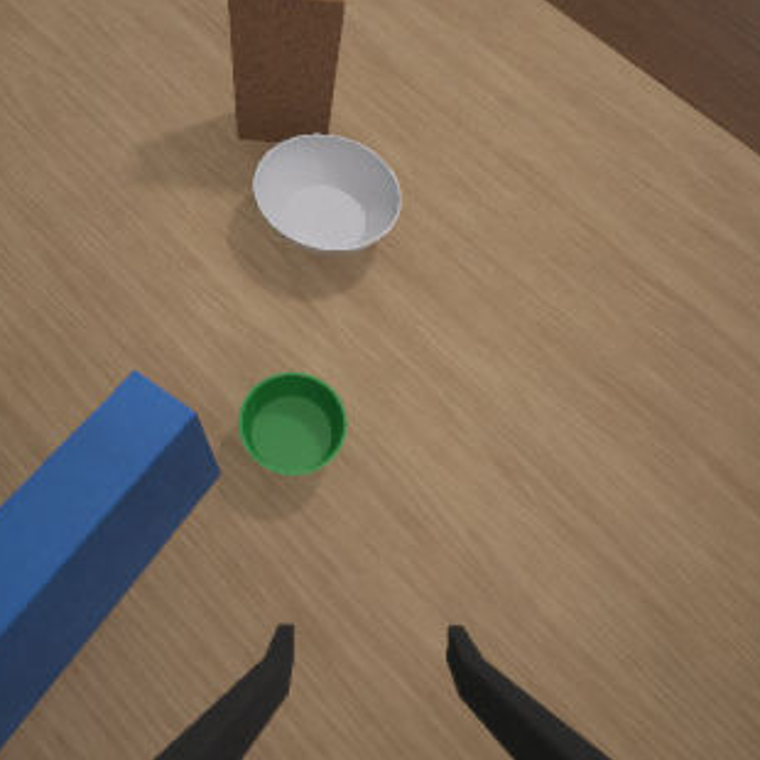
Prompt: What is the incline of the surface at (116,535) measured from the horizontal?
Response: Around 90 degrees.

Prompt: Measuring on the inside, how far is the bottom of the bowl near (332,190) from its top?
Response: Around 3 cm.

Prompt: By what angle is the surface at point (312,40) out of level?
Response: Around 90 degrees.

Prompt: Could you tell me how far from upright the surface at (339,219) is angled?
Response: Around 90 degrees.

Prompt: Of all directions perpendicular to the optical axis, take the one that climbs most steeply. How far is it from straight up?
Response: Around 63 degrees.

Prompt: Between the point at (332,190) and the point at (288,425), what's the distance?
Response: Around 21 cm.

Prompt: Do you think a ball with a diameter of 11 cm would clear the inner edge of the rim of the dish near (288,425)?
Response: No.

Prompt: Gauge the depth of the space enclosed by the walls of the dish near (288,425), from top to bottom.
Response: Around 2 cm.

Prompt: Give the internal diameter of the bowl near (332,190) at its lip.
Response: Around 11 cm.

